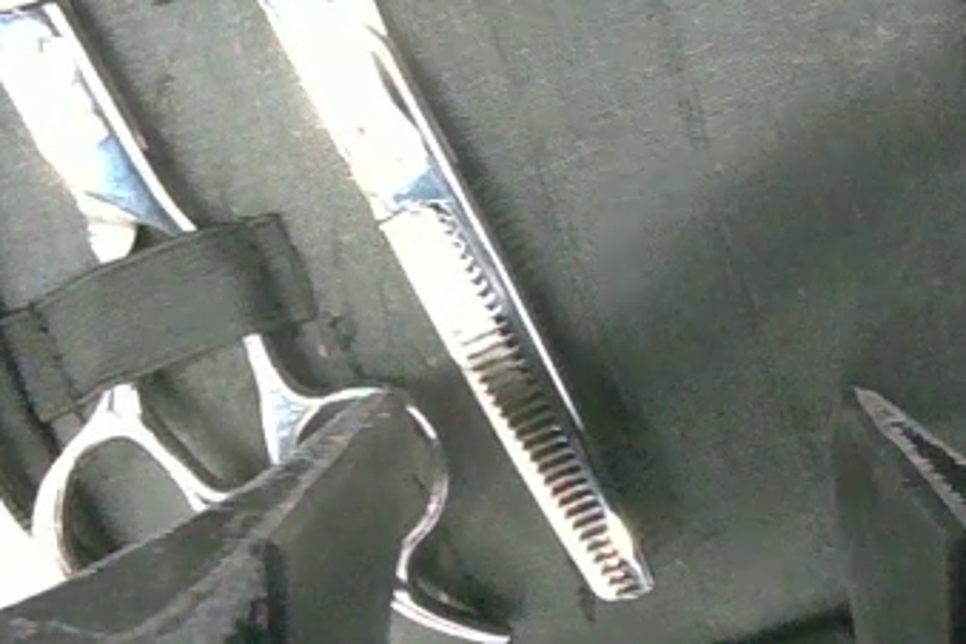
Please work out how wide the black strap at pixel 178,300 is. Close to 15 mm.
